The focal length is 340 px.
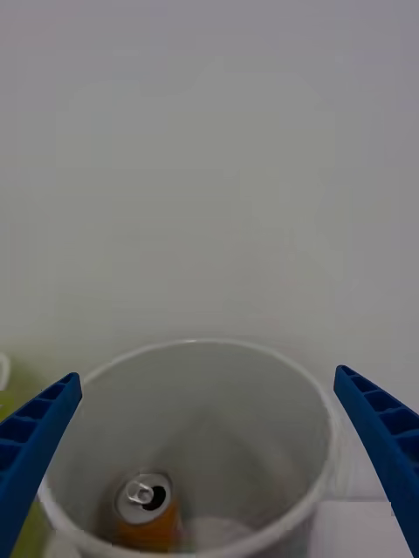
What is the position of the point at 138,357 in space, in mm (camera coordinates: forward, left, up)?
(320, 65, -72)

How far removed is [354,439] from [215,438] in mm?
162

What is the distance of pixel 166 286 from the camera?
1.073 ft

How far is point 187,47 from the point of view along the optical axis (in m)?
0.268

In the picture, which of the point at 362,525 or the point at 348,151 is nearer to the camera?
the point at 348,151

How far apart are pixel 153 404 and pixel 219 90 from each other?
287 millimetres

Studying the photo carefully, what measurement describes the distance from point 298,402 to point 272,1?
31.1cm

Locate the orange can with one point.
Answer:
[146, 515]

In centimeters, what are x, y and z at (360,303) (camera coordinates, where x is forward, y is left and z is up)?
(31.8, -14.2, -2.3)

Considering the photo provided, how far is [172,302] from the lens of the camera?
333 mm

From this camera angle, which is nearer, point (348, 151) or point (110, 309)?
point (348, 151)

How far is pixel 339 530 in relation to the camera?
0.379 meters

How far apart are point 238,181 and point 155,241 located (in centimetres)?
9.1

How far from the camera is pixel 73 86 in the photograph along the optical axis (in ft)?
0.928

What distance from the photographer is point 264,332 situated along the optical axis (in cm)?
33.8

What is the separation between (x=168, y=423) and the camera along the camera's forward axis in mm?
340

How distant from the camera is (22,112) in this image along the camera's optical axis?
0.293m

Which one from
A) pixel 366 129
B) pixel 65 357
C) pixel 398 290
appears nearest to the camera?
pixel 366 129
